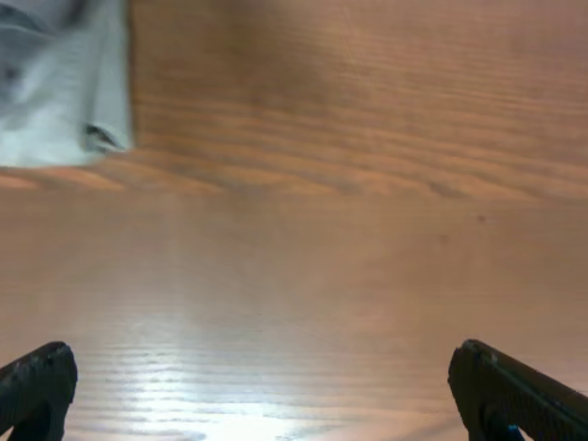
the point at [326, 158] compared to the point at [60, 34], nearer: the point at [60, 34]
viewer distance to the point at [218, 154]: 0.303 m
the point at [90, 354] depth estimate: 0.276 m
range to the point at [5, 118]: 0.242 m
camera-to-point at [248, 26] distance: 0.313 m
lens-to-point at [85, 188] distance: 0.280 m
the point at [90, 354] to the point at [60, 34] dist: 0.221 m
